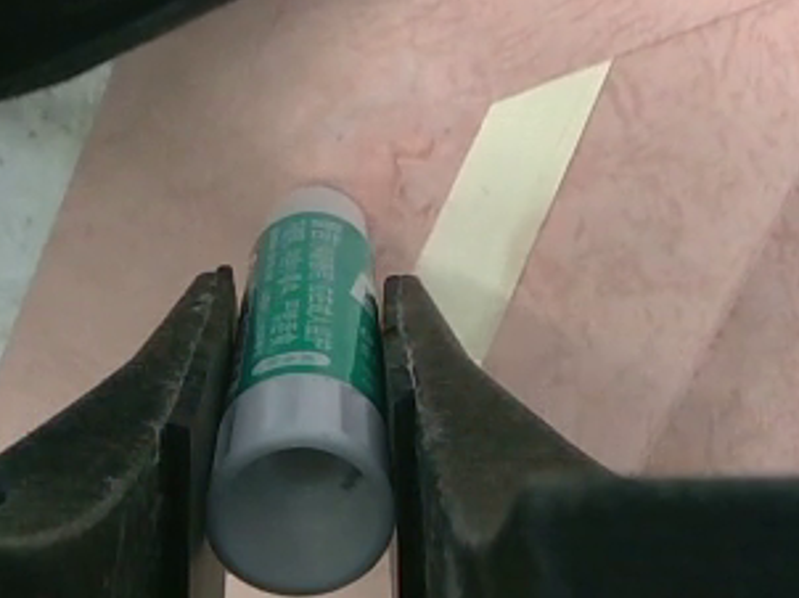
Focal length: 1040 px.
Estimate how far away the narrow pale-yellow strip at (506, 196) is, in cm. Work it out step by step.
Physical span ≈ 1.6 cm
Edges: (458, 175), (545, 213)
Apparent span = √((545 − 458)² + (213 − 175)²) = 95 px
Depth = focal length × physical span / apparent span = 1040 × 1.6 / 95 = 17.5 cm
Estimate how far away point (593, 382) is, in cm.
17.6
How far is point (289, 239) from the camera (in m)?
0.15
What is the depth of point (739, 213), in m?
0.17
